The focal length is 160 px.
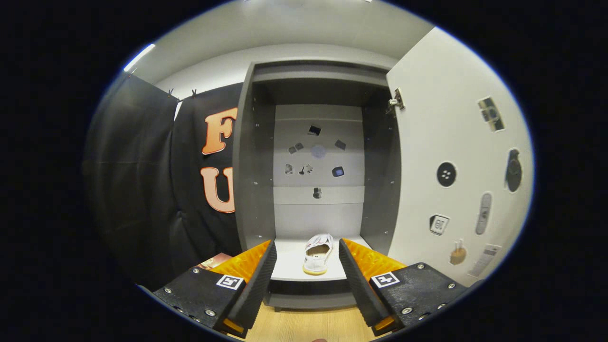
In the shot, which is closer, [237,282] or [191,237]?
[237,282]

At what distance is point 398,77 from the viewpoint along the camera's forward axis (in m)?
0.233

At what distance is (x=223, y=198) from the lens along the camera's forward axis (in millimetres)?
782

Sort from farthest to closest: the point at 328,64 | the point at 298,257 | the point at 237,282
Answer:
the point at 298,257, the point at 328,64, the point at 237,282

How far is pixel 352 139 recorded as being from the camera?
1.900 ft

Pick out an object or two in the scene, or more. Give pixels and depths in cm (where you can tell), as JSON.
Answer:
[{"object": "shoe cabinet", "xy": [318, 157], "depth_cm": 57.9}, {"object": "metal hinge", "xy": [396, 100], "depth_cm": 27.0}, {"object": "bottom shelf", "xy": [289, 263], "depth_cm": 37.8}, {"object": "white shoe", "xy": [319, 252]}]

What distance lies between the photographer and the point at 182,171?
767 millimetres

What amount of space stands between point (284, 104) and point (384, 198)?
54.4cm

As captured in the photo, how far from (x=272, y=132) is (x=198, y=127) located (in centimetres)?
67.1

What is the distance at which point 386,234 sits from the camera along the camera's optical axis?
0.348 m

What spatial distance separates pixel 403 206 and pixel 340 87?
1.228 feet

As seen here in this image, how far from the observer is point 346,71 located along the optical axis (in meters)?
0.290

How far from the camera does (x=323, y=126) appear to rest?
22.89 inches

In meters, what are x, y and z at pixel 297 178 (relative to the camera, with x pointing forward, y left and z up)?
(0.576, 0.041, -0.005)

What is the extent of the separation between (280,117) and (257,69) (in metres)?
0.300

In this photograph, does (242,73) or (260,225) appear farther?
(242,73)

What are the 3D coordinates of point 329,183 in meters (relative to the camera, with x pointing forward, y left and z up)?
(0.576, -0.079, -0.025)

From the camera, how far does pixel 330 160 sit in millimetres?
578
